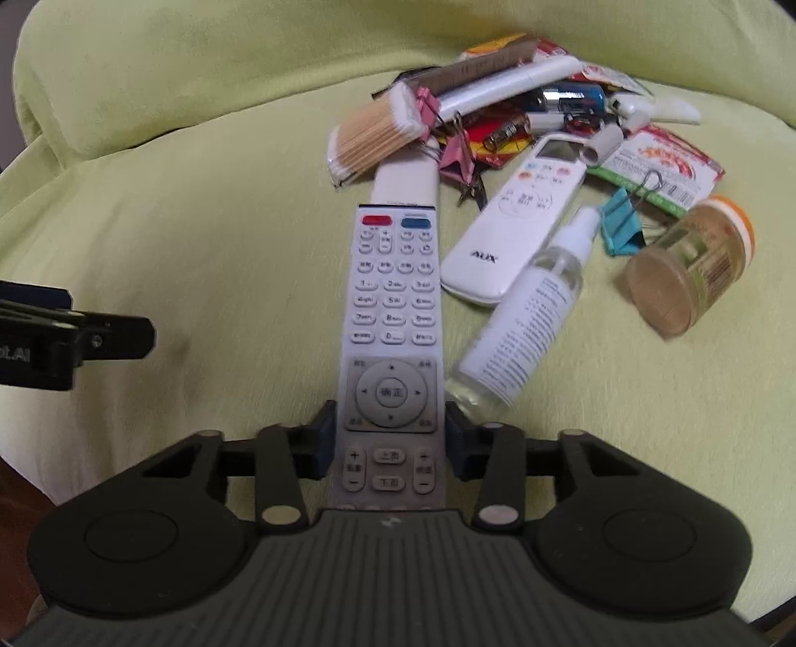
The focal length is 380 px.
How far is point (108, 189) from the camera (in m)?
0.442
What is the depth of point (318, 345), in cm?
19.3
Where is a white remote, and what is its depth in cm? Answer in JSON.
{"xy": [391, 396], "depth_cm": 13.0}
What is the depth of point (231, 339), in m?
0.207
